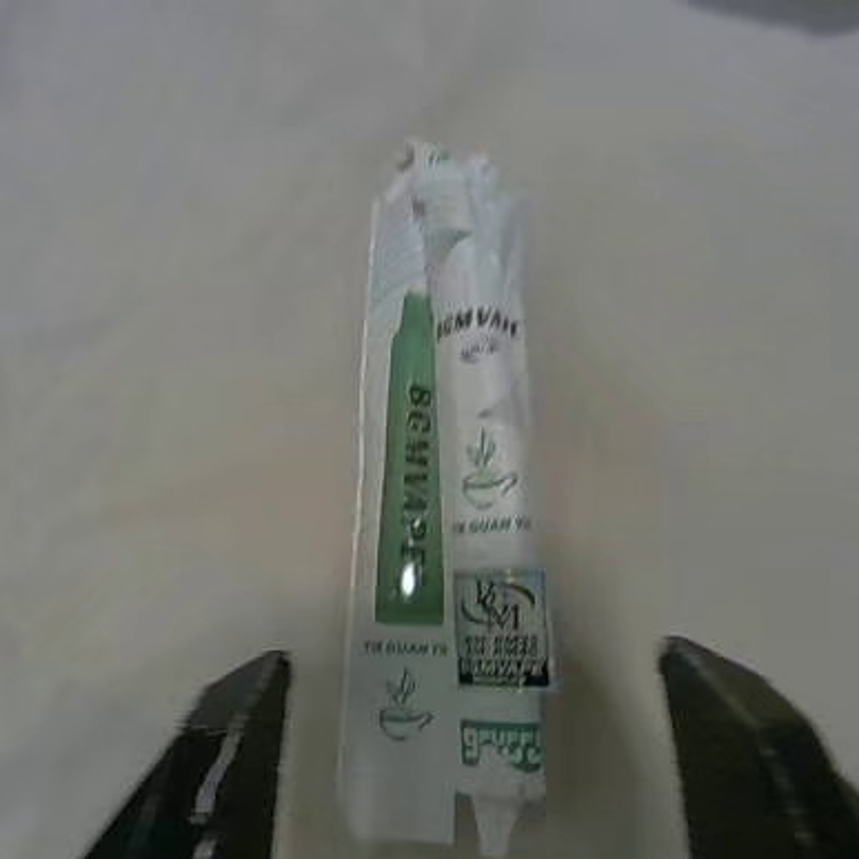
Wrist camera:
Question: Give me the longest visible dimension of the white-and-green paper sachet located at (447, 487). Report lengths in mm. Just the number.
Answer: 131

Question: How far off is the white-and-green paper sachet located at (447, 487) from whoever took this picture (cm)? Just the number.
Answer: 16.9

